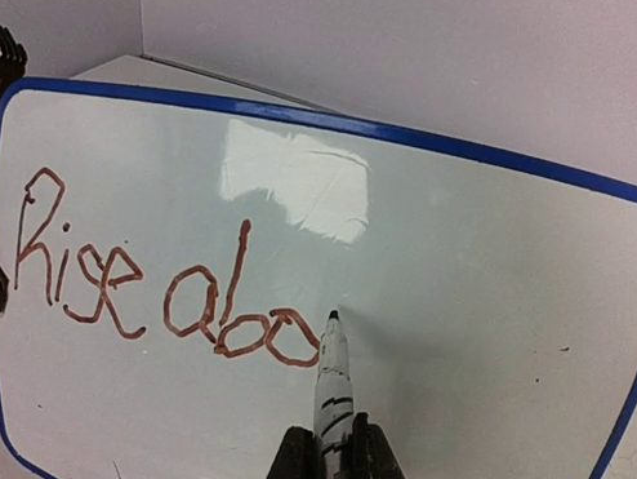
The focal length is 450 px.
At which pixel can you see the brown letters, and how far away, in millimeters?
(169, 304), 164 millimeters

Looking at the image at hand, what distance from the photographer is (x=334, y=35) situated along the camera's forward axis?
1.876 feet

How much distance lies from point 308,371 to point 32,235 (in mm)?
134

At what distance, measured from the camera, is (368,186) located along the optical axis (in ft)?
0.472

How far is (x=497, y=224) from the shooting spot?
0.139 m

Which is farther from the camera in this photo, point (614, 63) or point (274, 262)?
point (614, 63)

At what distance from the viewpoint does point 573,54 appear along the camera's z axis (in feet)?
1.377

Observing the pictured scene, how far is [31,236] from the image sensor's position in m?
0.172

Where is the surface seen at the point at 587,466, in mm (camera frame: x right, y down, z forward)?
(110, 95, 144)

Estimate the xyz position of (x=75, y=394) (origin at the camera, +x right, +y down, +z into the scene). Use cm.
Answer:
(-11.5, 7.4, 18.1)

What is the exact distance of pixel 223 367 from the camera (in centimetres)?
16.4

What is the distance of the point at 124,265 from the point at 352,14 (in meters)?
0.502

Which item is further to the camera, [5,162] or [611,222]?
[5,162]

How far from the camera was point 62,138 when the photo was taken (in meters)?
0.162

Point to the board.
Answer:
(470, 247)

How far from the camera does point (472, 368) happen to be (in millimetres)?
148

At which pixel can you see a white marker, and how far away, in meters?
[334, 395], 0.104 meters

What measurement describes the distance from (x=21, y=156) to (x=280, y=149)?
0.402 ft

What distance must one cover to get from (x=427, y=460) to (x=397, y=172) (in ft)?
0.361

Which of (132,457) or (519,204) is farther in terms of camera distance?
(132,457)
